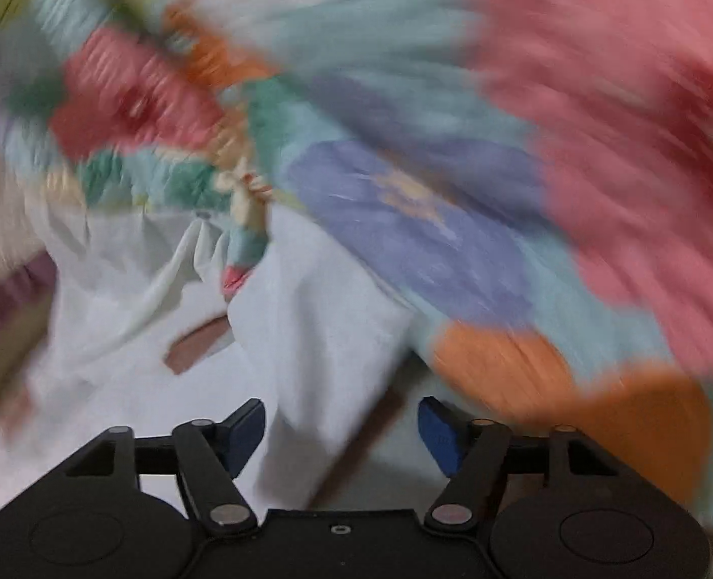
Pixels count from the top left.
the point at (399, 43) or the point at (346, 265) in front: point at (399, 43)
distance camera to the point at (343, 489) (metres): 0.137
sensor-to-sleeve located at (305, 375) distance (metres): 0.157
